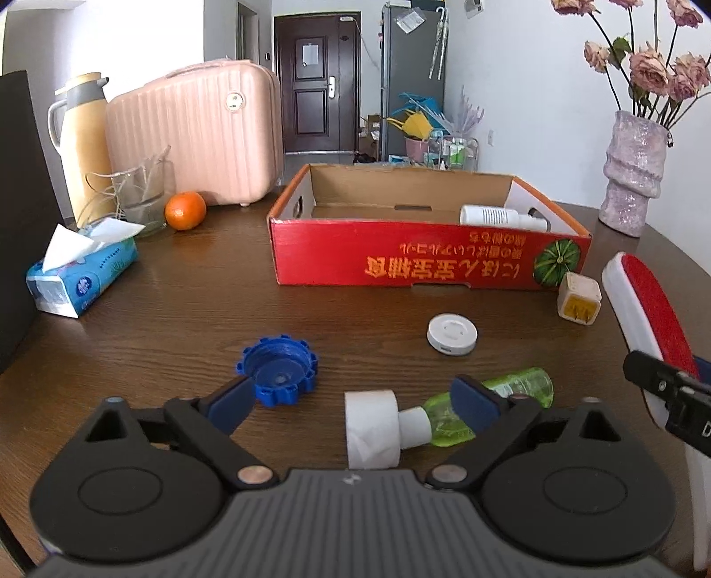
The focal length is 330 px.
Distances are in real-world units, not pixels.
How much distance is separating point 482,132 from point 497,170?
0.355 m

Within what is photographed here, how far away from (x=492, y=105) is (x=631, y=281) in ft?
6.245

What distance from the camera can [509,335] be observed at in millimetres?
267

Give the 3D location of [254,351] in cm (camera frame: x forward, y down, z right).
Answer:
(22.7, 3.9, -7.0)

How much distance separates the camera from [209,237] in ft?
1.396

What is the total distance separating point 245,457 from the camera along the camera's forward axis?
0.065 m

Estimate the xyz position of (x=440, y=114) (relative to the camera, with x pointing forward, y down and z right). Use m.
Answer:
(2.158, -1.356, 0.648)

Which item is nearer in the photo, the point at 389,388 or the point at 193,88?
the point at 389,388

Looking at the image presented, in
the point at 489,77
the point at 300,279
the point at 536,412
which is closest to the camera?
the point at 536,412

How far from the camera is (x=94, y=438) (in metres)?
0.064

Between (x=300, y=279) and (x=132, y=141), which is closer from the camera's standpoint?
(x=300, y=279)

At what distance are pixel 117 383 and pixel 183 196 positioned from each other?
311 mm

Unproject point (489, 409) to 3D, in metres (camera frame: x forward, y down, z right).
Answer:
(0.104, 0.039, 0.047)

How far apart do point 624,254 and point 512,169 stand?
4.999 feet

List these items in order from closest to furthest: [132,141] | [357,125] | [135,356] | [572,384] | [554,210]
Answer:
[572,384], [135,356], [554,210], [132,141], [357,125]

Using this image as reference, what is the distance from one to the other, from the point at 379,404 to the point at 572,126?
126.2cm

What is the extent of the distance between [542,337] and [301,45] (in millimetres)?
4873

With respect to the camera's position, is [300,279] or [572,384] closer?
[572,384]

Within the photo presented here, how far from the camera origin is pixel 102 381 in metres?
0.213

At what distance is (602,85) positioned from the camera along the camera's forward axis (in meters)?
0.665

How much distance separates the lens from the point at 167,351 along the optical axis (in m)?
0.248

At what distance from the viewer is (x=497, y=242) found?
0.943ft

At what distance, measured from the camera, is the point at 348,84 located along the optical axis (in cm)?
391.7
